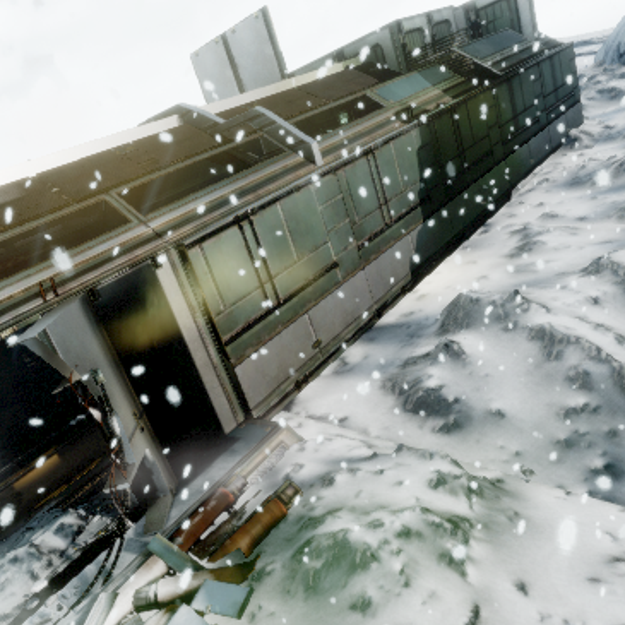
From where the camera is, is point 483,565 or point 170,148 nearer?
point 483,565

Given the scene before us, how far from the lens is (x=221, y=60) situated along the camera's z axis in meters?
18.7

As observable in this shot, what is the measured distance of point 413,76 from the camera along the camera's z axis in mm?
14095

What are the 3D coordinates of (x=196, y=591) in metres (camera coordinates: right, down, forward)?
(-1.13, 2.69, 4.97)

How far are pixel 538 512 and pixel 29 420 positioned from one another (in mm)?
10173

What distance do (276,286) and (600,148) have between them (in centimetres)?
1418

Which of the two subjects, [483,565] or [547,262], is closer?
[483,565]

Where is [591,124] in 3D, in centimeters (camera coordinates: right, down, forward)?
(899, -613, 2052)

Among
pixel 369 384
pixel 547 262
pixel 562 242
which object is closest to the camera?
pixel 369 384

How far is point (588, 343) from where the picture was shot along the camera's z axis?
7.47 meters

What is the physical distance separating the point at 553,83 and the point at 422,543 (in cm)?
1732

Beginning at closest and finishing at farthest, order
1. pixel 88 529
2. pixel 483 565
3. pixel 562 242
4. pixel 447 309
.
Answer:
1. pixel 483 565
2. pixel 88 529
3. pixel 447 309
4. pixel 562 242

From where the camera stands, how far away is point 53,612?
16.6 feet

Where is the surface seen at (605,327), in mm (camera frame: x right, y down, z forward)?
(3772, 246, 7952)

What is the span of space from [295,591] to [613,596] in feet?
8.33

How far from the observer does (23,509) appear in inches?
321

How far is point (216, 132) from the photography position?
34.8ft

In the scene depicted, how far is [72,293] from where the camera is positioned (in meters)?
6.01

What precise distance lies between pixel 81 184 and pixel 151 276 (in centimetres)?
281

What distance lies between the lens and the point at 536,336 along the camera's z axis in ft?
26.1

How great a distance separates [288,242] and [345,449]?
338 centimetres

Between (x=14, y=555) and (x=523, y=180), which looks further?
(x=523, y=180)

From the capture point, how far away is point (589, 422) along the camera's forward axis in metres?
6.70
